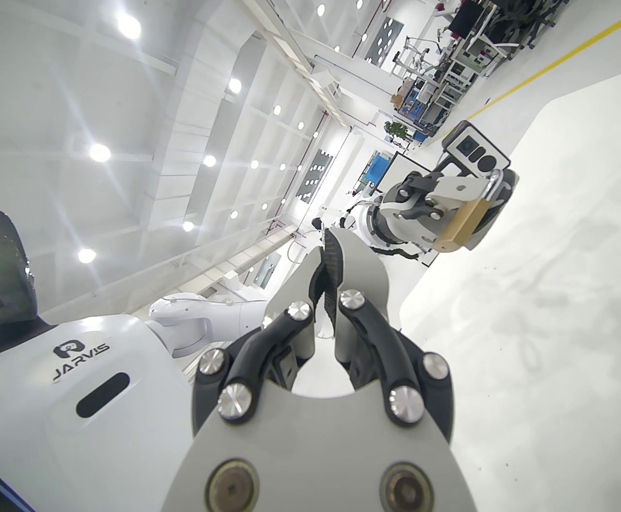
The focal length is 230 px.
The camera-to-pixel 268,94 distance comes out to 5229 mm.
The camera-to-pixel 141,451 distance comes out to 283 mm.
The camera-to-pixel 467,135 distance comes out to 249 mm.
